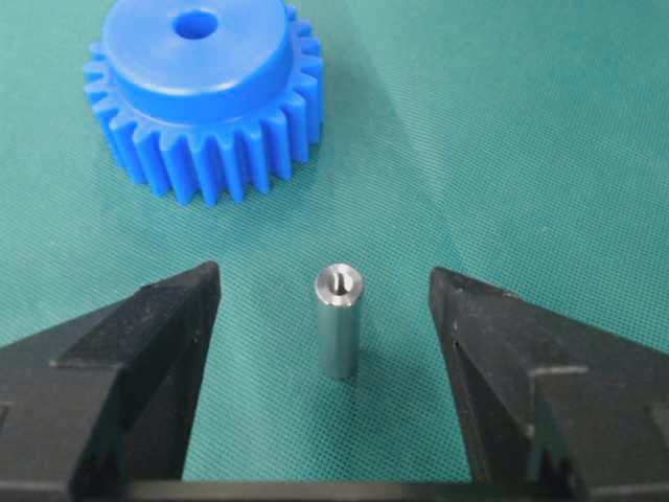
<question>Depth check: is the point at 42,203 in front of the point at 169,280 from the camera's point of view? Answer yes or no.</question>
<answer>No.</answer>
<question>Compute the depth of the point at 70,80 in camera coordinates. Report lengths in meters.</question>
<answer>0.261 meters.</answer>
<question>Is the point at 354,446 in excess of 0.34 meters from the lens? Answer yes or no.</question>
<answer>No.</answer>
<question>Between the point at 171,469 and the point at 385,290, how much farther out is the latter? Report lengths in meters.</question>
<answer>0.087 meters.</answer>
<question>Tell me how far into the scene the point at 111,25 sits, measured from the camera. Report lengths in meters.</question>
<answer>0.215 meters.</answer>
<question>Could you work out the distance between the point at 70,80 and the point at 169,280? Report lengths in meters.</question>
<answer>0.161 meters.</answer>
